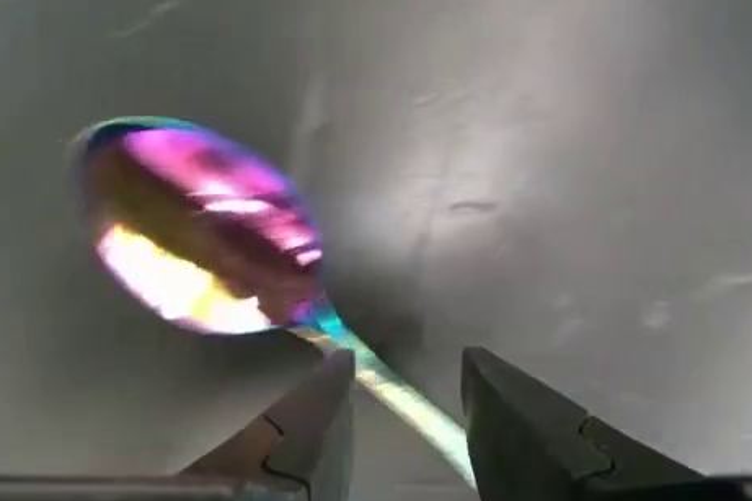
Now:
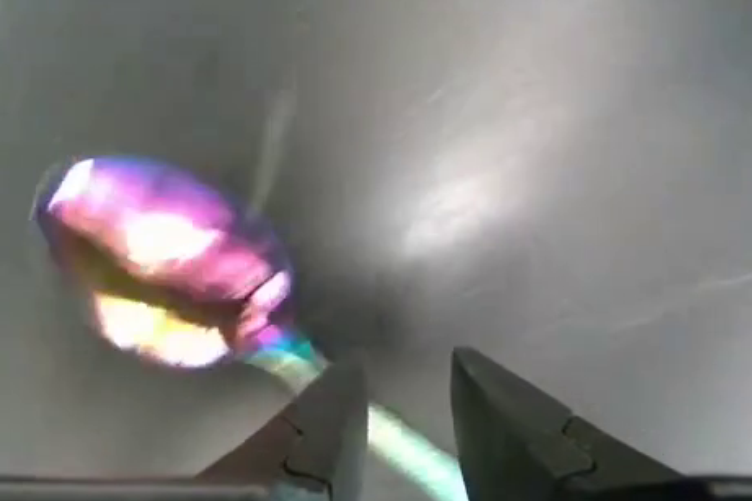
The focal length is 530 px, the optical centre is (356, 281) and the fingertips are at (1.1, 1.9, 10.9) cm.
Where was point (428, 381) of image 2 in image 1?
[442, 379]
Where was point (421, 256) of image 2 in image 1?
[435, 255]
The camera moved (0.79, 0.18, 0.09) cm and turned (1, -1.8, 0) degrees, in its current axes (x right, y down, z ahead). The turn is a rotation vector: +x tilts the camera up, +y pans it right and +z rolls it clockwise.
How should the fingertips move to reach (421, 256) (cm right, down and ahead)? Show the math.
Match in image 1: (435, 255)
Lens distortion: small
With the camera's turn undone = (435, 255) rotated by (-1, 1.8, 0) degrees = (452, 264)
Shift in x = 452 − 421 = 31 px
Pixels from centre = 452 − 356 = 96 px
Depth = (focal length × move right − pixels from centre × move ahead) / shift = (530 × 0.79 − 96 × 0.09) / 31 = (418.7 − 8.64) / 31 = 410.06 / 31 = 13.2 cm
Right of the camera = (x − centre x) × depth / focal length = (421 − 356) × 13.2 / 530 = 1.6 cm
Down from the camera = (y − centre y) × depth / focal length = (256 − 281) × 13.2 / 530 = -0.6 cm
From the fingertips = (right, down, depth) − fingertips = (1.6, -0.6, 13.2) − (1.1, 1.9, 10.9) = (0.5, -2.5, 2.3) cm
Between the fingers? no
